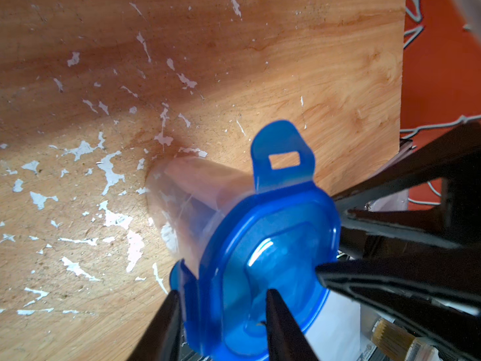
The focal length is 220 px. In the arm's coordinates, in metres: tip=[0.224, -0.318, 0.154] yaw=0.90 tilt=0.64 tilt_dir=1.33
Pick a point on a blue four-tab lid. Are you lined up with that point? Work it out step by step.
Blue four-tab lid: at (267, 257)
Spot straight below the gripper: (224, 300)
Offset right in the picture ≈ 0.022 m
Offset up in the picture ≈ 0.014 m
Picture right, in the arm's axes = (cos(yaw), sin(yaw)) = (cos(0.90), sin(0.90)) = (0.622, 0.783)
Picture up, in the arm's axes = (-sin(yaw), cos(yaw)) = (-0.783, 0.622)
Move = offset right · picture right + offset up · picture up = 0.022 · (0.622, 0.783) + 0.014 · (-0.783, 0.622) = (0.003, 0.026) m
Target = tip + move = (0.224, -0.318) + (0.003, 0.026) = (0.227, -0.292) m
Distance to move = √(0.003² + 0.026²) = 0.026 m
Lined up (within 0.02 m)? 0.026 ≥ 0.02, so no
